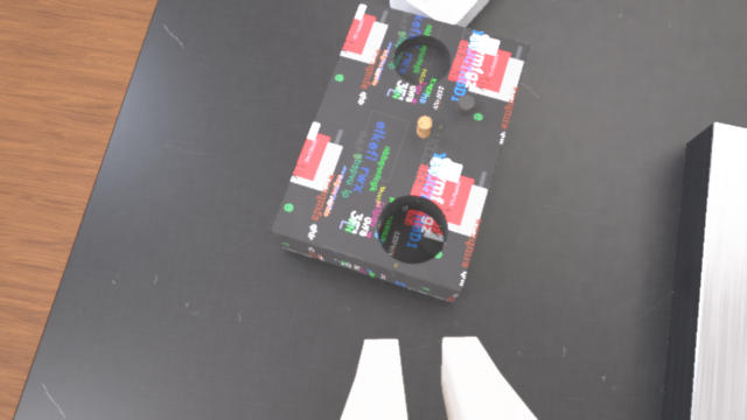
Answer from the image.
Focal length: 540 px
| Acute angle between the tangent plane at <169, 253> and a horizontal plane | 0° |
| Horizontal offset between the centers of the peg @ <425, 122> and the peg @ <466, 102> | 0.026 metres |
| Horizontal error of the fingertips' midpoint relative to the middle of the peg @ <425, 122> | 0.122 metres |
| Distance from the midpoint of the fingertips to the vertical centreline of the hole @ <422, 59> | 0.165 metres |
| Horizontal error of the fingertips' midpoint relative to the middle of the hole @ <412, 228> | 0.068 metres |
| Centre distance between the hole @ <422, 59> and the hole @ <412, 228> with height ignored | 0.097 metres |
